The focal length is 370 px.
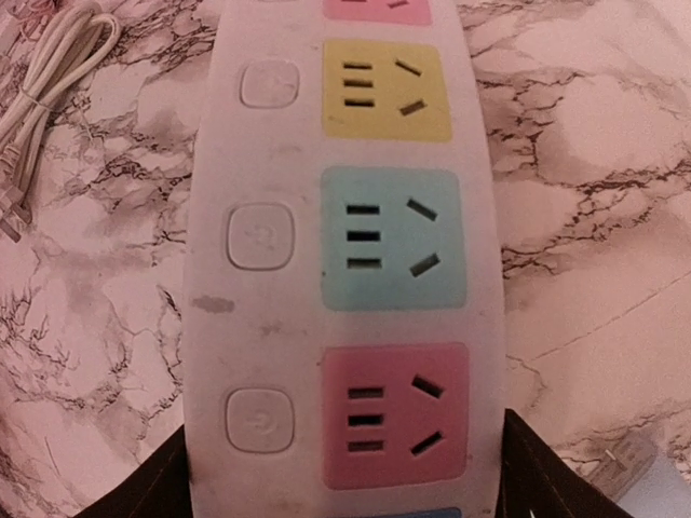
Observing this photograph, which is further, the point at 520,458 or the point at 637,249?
the point at 637,249

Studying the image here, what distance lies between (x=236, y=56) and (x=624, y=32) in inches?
6.80

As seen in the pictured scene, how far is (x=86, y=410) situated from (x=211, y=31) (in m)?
0.223

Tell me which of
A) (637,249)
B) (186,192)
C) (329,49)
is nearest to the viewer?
(329,49)

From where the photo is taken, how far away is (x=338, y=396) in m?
0.075

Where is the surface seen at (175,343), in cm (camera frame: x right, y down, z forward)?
(-7.3, 4.0, 15.6)

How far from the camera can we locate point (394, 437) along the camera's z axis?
0.074 meters

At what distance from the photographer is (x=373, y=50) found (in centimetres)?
9.2

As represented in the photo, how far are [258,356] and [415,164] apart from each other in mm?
56

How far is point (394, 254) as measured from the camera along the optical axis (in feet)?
0.267

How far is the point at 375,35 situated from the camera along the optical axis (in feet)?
0.304

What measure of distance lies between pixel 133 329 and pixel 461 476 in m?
0.158

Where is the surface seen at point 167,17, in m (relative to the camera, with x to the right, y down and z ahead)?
(-0.102, -0.145, 0.178)

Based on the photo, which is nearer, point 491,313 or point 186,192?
point 491,313

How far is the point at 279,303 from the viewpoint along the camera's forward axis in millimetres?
80

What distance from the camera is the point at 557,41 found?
125mm

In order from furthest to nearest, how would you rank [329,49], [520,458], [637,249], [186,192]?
[186,192], [637,249], [329,49], [520,458]

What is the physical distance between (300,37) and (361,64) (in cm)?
2.0

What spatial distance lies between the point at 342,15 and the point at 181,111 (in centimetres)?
10.7

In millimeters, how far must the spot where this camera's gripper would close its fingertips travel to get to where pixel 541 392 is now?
79

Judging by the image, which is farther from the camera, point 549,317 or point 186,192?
point 186,192

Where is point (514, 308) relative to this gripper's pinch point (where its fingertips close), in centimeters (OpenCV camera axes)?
(6.3, -3.3, 3.0)

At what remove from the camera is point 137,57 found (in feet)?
0.592

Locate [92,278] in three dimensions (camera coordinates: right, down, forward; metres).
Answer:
(-0.133, 0.012, 0.173)

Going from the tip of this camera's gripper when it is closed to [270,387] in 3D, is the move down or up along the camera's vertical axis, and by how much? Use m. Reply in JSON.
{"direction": "up", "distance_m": 0.024}

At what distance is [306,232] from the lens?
0.270ft

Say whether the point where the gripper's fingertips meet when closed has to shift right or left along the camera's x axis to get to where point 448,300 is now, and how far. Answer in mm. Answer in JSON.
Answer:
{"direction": "right", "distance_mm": 24}
